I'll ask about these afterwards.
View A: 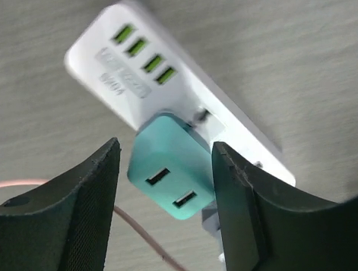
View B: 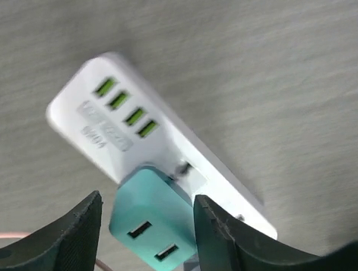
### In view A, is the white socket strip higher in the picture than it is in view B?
yes

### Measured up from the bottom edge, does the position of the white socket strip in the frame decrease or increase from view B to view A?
increase

